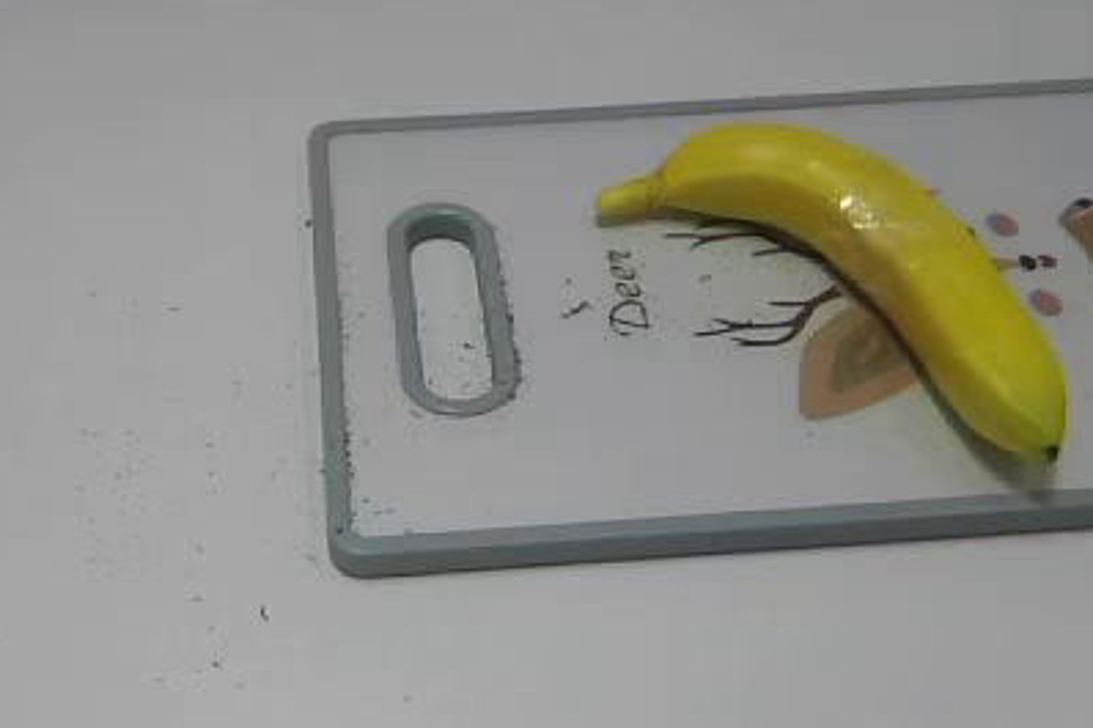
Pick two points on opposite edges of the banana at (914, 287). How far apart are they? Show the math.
Actual span ≈ 16.1 cm
Opposite edges: (676, 149), (1061, 372)
Apparent span = sqrt((1061 - 676)^2 + (372 - 149)^2) = 445 px
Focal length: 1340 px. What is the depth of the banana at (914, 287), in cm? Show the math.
Distance = focal length * actual span / apparent span = 1340 * 16.1 / 445 = 48.5 cm
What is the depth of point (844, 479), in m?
0.433
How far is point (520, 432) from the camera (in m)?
0.451
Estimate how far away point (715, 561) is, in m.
0.420
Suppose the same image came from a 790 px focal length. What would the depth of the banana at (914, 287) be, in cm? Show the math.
Distance = focal length * actual span / apparent span = 790 * 16.1 / 445 = 28.6 cm
